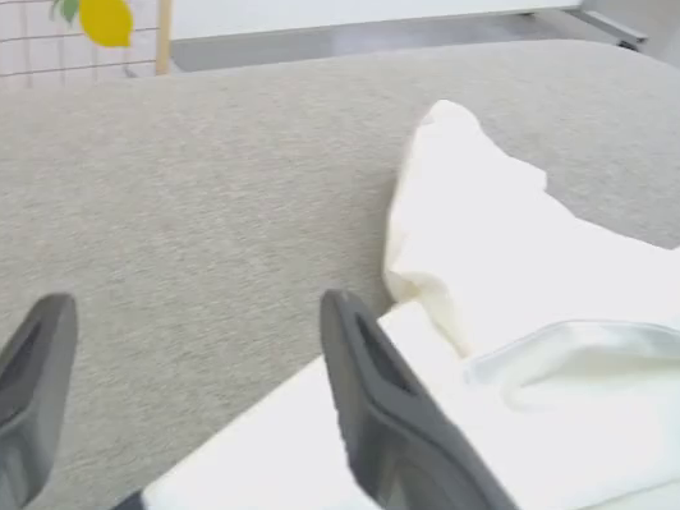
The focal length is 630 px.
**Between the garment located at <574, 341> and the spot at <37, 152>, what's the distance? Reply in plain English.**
As the crow flies, the garment located at <574, 341> to the spot at <37, 152> is 249 mm.

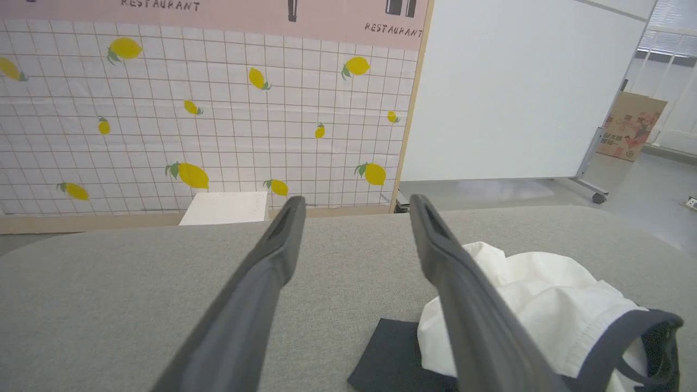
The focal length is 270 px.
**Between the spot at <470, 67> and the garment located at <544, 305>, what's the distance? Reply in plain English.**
As the crow flies, the spot at <470, 67> to the garment located at <544, 305> is 1037 mm.

